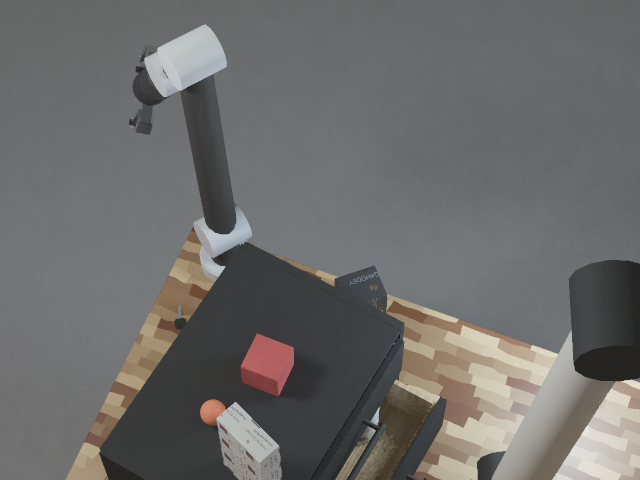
distance camera the spot at (86, 113)
In m, please. Number only. 3.77
What is the depth value of the box seen at (247, 447) in m? Number only. 2.03
Is the ball seen at (211, 411) further away from the camera than the spot at (550, 267)? No
I'd like the distance from the camera to the cube seen at (267, 364). In m, please. Number only. 2.22
Report the depth difference of the spot at (41, 88) with respect to the spot at (366, 472). In m, please. Number only. 1.33
If I'm looking through this camera, how far away is the spot at (158, 119) in m? Number only. 3.76
Which has more distance from the camera: the spot at (620, 415) or the spot at (278, 92)? spot at (278, 92)
